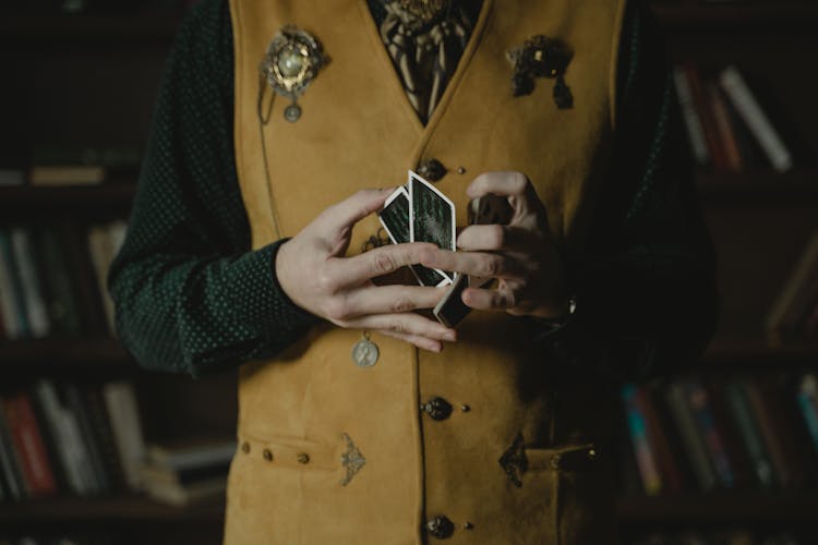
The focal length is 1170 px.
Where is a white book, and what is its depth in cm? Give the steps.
Position in the image: (62, 436)
Edges: (43, 380), (82, 494)
Span in pixels = √((82 − 43)² + (494 − 380)²) = 120 px
True span ≈ 19.3 cm
Depth = focal length × true span / span in pixels = 1170 × 19.3 / 120 = 188.2 cm
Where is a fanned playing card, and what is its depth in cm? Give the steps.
Position in the image: (425, 221)
Edges: (409, 171), (442, 285)
Span in pixels = √((442 − 409)² + (285 − 171)²) = 119 px
True span ≈ 11.4 cm
Depth = focal length × true span / span in pixels = 1170 × 11.4 / 119 = 112.1 cm
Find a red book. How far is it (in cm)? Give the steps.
Position in the image: (706, 117)
Edges: (688, 62), (723, 170)
Span in pixels = √((723 − 688)² + (170 − 62)²) = 114 px
True span ≈ 18.2 cm
Depth = focal length × true span / span in pixels = 1170 × 18.2 / 114 = 186.8 cm
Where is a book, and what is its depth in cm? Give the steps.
Position in the image: (125, 430)
Edges: (117, 382), (136, 489)
Span in pixels = √((136 − 117)² + (489 − 382)²) = 109 px
True span ≈ 18.0 cm
Depth = focal length × true span / span in pixels = 1170 × 18.0 / 109 = 193.2 cm
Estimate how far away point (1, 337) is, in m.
1.876
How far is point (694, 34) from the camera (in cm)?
201.1
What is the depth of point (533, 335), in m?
1.236
